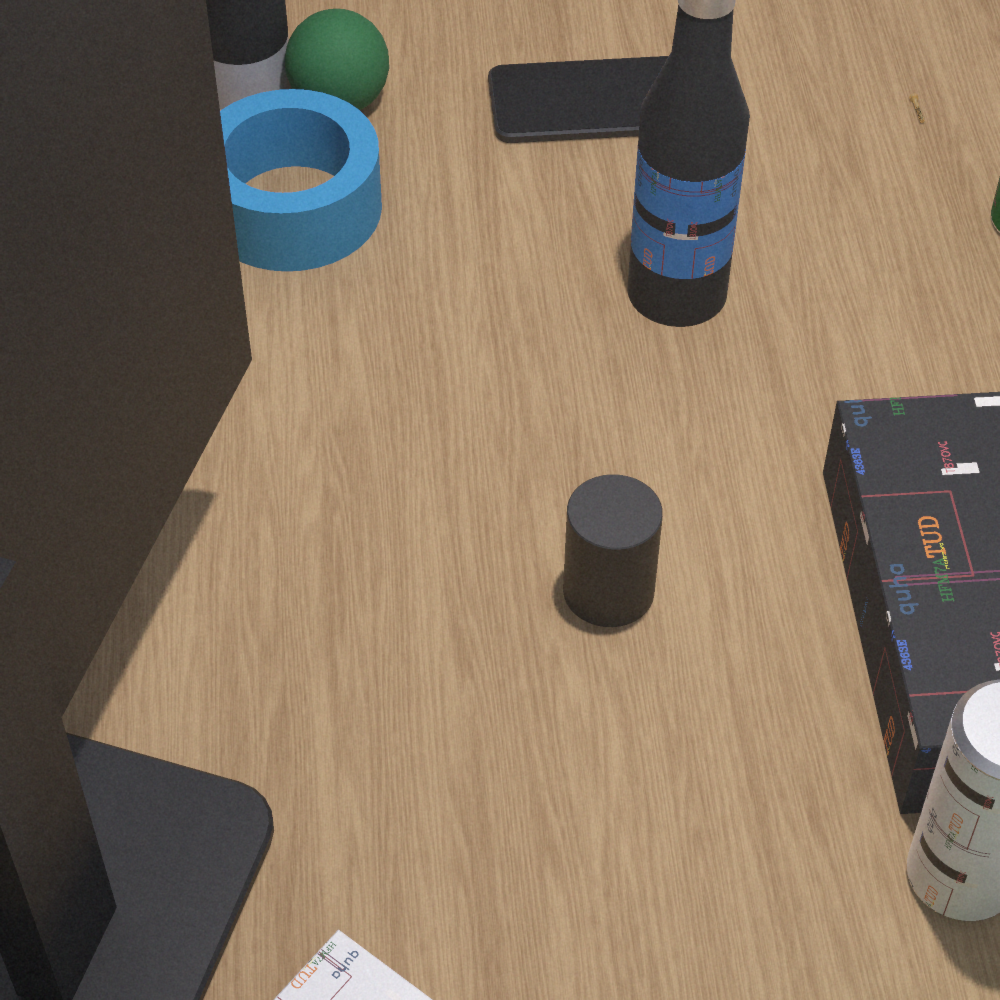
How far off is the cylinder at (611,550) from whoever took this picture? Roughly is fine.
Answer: 1.0 m
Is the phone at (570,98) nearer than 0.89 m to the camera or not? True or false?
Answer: False
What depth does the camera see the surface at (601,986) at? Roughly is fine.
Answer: 1.0 m
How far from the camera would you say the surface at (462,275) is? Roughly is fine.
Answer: 1.3 m
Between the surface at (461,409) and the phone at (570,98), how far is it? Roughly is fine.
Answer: 0.3 m
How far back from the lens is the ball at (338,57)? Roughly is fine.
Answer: 1.3 m
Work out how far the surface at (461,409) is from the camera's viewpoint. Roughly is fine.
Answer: 1.2 m
